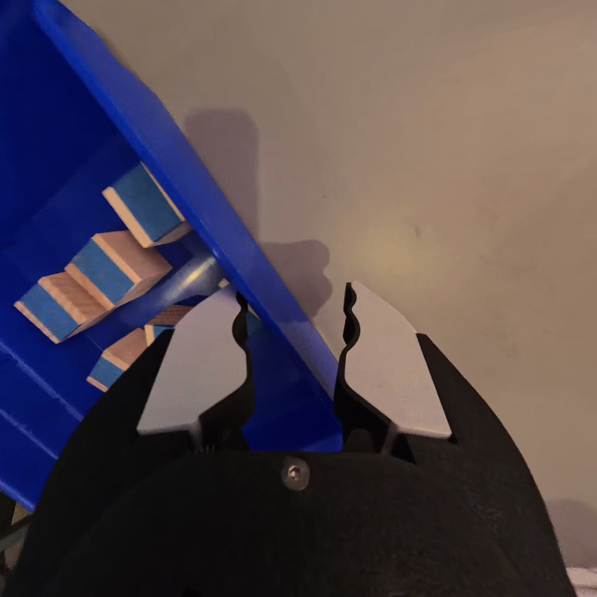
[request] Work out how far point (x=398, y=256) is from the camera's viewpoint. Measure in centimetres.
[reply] About 19.1 centimetres
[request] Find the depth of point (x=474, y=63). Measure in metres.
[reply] About 0.150 metres
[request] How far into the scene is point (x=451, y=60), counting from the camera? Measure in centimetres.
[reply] About 15.1 centimetres
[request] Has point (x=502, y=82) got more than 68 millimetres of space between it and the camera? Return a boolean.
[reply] True
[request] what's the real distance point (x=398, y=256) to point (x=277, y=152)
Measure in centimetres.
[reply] About 11.6 centimetres
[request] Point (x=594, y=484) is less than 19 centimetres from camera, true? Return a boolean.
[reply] False
